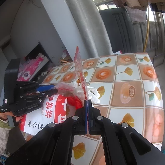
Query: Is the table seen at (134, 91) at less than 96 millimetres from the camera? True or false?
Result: false
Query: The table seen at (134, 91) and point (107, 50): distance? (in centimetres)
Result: roughly 65.1 centimetres
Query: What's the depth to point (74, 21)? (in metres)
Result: roughly 0.636 metres
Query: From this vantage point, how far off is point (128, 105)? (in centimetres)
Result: roughly 18.2 centimetres
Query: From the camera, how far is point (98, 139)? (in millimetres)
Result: roughly 153 millimetres
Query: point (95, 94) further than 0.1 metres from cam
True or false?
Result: true
